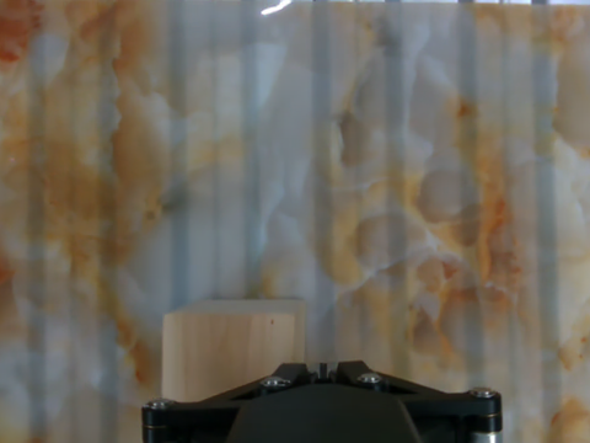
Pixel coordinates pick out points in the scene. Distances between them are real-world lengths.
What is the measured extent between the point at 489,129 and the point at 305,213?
0.111 m

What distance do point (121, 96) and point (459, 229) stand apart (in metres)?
0.203

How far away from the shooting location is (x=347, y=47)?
31.0 centimetres

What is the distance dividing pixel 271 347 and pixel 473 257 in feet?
0.423

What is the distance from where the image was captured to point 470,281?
29.9 centimetres

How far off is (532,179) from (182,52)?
20.7cm

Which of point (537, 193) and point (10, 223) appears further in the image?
point (10, 223)

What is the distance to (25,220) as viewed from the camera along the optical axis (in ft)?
1.055

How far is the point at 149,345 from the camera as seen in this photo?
31.3cm

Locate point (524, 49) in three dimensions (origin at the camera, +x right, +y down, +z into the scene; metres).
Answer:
(0.126, -0.094, 0.302)

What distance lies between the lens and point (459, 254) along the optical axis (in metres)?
0.300

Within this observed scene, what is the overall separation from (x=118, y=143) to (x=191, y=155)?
4.1 centimetres

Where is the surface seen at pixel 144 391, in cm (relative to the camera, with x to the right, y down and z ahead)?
(-8.3, 9.4, 31.2)

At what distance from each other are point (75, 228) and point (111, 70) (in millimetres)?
91

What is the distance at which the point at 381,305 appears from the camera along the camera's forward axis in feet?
0.992

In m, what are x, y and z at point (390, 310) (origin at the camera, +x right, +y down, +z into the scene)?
(0.052, 0.049, 0.302)

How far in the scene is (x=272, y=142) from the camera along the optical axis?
0.312 metres

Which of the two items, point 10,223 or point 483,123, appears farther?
point 10,223

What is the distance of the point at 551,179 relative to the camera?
0.297 meters

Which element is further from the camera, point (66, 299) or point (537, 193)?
point (66, 299)

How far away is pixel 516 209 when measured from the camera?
0.978 ft
